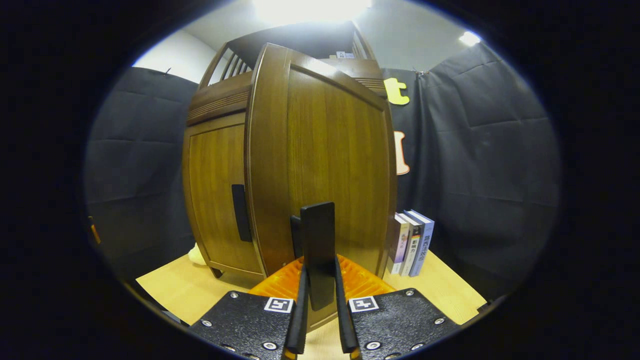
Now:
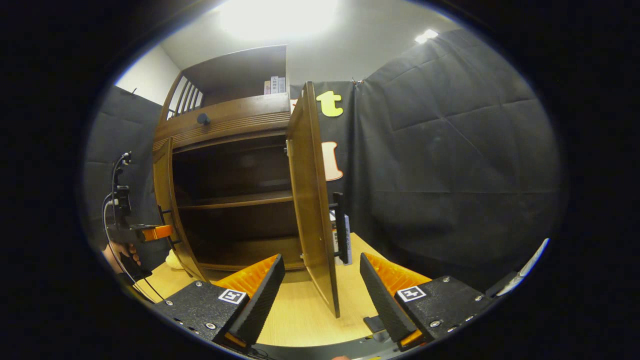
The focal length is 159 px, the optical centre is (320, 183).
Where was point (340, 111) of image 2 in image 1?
[406, 99]
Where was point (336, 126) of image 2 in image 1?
[403, 115]
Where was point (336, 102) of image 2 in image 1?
[401, 90]
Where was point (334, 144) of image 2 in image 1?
[401, 134]
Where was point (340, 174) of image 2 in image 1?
[406, 168]
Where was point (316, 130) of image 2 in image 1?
moved
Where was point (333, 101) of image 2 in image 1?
[398, 89]
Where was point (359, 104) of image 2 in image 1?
[426, 95]
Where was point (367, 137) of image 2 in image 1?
[438, 131]
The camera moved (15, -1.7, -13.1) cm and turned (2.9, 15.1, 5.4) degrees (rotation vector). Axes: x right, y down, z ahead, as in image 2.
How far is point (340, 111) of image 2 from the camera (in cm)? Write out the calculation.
In image 1: (406, 99)
Lens distortion: too large to triangulate
Depth ≈ 122.9 cm
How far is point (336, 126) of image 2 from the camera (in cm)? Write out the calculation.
In image 1: (403, 115)
Lens distortion: too large to triangulate
Depth ≈ 122.9 cm
